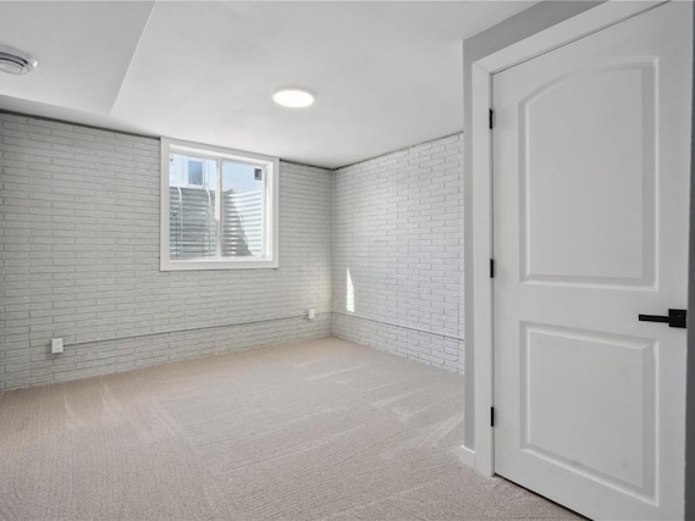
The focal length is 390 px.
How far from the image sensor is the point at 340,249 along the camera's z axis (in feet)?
18.9

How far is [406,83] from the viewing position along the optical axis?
2951 millimetres

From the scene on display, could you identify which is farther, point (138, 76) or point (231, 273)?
point (231, 273)

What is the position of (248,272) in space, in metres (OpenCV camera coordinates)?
(-1.28, 0.16, 5.03)

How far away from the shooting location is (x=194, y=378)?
12.7ft

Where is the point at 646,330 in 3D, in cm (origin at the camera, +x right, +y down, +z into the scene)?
(126, 29, 170)

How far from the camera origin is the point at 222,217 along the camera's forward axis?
16.2 feet

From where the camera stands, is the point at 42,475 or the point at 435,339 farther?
the point at 435,339

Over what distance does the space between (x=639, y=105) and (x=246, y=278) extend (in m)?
4.26

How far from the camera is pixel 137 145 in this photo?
417 cm

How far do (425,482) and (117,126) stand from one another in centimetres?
412

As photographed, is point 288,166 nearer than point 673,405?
No

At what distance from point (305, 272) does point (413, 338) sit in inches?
70.8

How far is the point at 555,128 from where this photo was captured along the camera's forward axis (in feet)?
6.47

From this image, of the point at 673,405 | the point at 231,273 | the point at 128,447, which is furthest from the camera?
the point at 231,273

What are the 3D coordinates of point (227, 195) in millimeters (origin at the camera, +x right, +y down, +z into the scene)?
(-1536, -827, 4979)

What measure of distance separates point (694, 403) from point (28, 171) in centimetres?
471

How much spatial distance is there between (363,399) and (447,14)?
284 cm

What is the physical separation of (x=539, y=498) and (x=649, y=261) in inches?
50.7

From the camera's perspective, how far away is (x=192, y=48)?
2386 mm

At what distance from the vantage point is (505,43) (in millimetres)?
2142

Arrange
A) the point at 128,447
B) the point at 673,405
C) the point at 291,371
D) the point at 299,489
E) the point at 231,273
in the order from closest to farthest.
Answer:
the point at 673,405
the point at 299,489
the point at 128,447
the point at 291,371
the point at 231,273

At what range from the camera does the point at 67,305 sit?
375cm
